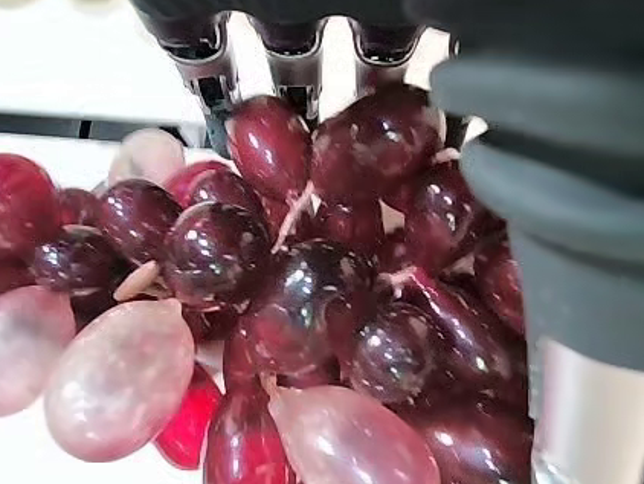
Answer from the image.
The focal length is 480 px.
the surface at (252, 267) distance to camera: 0.108 m
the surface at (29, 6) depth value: 0.197 m
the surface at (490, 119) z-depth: 0.062 m
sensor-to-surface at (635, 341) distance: 0.059 m
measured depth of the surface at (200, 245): 0.106 m
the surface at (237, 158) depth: 0.129 m
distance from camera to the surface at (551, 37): 0.052 m
